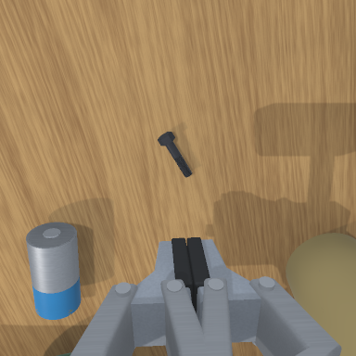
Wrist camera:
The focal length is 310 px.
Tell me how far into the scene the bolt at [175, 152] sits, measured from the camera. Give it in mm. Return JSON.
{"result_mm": 202}

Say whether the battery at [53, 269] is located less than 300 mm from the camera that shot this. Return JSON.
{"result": true}

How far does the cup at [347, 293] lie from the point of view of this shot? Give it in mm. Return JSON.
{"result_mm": 186}

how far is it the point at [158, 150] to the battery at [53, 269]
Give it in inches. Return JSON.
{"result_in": 4.1}

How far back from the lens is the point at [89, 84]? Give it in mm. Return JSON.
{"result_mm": 190}

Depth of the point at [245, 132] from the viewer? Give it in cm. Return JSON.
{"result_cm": 20.9}

